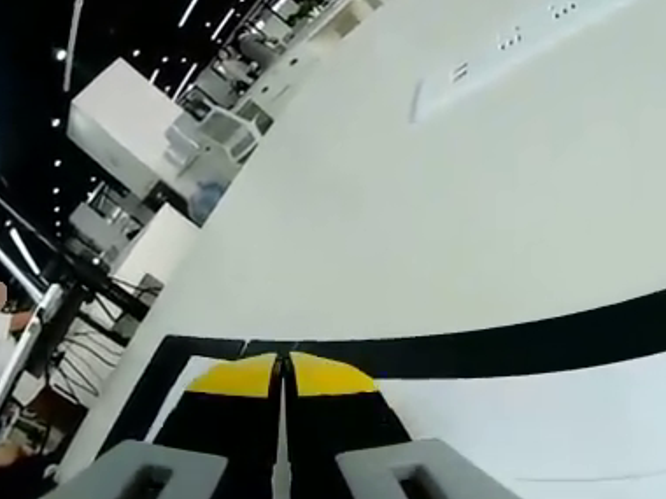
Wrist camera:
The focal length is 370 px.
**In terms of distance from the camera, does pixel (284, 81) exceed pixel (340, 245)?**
yep

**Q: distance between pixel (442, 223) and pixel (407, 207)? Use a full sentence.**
distance from pixel (442, 223) to pixel (407, 207) is roughly 30 mm

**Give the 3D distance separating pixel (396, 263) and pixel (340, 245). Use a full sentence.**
A string stretched from pixel (396, 263) to pixel (340, 245) would measure 52 mm.

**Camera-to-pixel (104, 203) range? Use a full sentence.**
In camera coordinates, pixel (104, 203) has a depth of 4178 mm.

